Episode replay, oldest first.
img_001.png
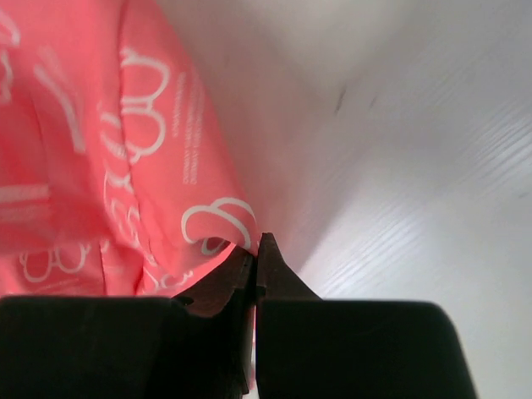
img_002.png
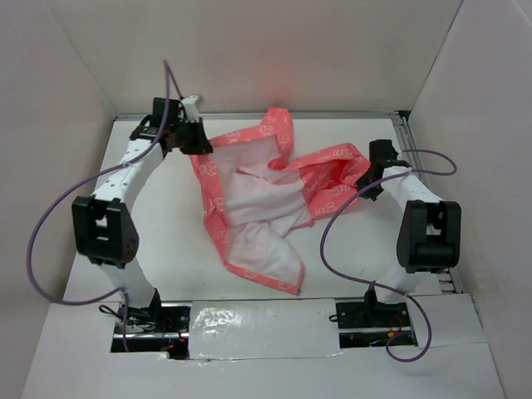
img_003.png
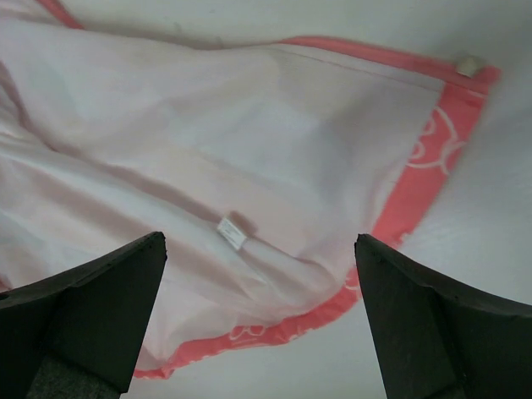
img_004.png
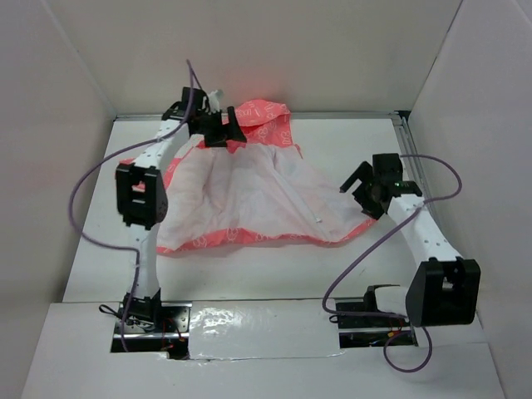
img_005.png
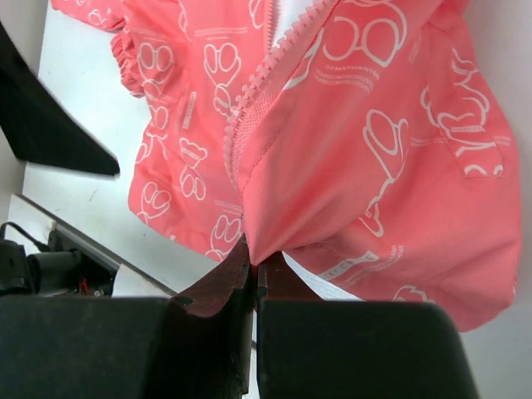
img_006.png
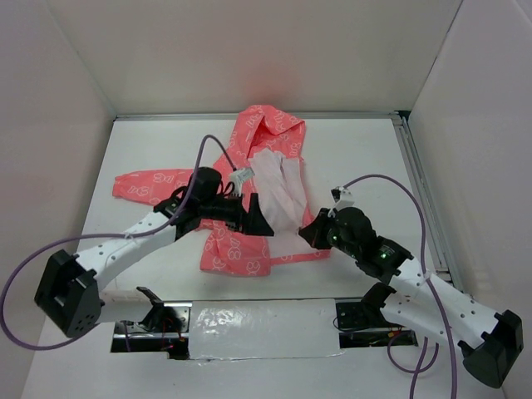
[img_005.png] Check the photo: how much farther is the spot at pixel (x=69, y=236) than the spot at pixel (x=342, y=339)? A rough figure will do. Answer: Roughly 20 inches.
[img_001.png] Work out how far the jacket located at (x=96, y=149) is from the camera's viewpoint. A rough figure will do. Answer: Approximately 8 inches.
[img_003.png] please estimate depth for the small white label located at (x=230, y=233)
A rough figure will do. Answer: That's 12 inches.
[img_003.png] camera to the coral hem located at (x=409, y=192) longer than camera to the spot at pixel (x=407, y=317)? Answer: Yes.
